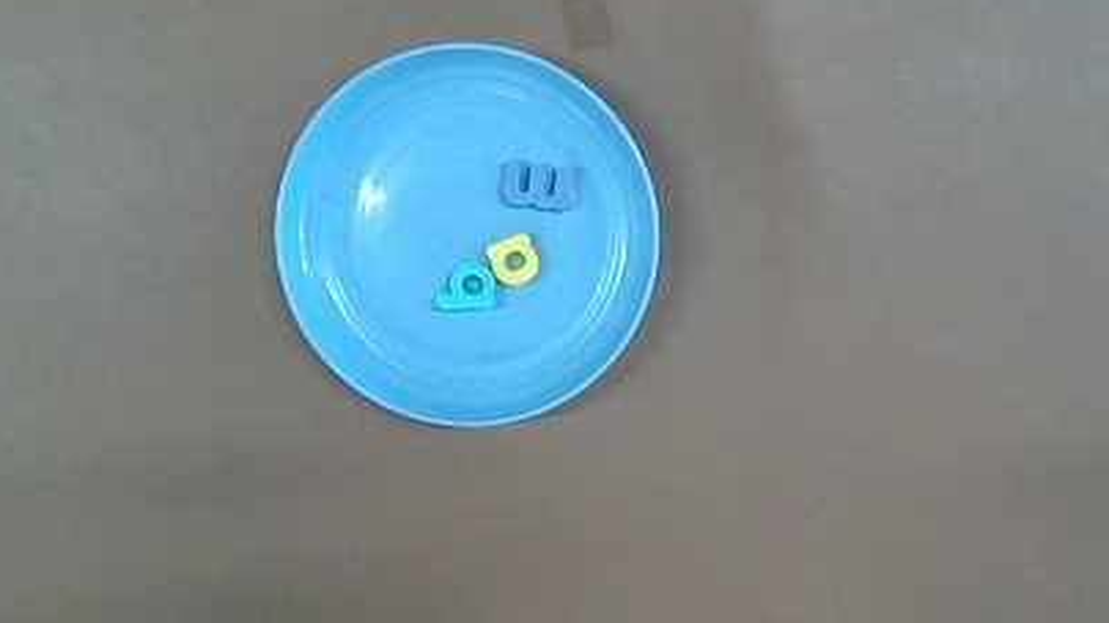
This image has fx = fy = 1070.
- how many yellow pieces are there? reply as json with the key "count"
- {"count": 1}
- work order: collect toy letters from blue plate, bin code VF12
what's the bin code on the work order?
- VF12
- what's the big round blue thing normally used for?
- it's a plate, normally used for serving or holding food.
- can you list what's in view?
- a plate and some small toy letters
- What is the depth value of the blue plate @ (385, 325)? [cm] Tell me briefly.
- 57.2 cm or so.
